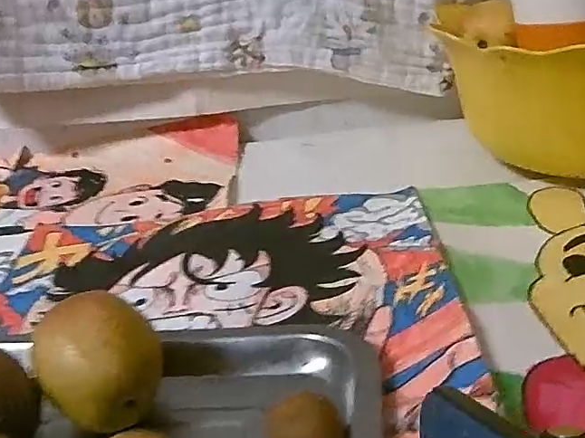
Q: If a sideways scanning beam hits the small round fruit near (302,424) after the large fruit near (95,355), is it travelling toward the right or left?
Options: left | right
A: right
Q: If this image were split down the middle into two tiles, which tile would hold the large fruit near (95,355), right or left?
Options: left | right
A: left
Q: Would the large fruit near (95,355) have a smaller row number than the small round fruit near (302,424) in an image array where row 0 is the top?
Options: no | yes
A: yes
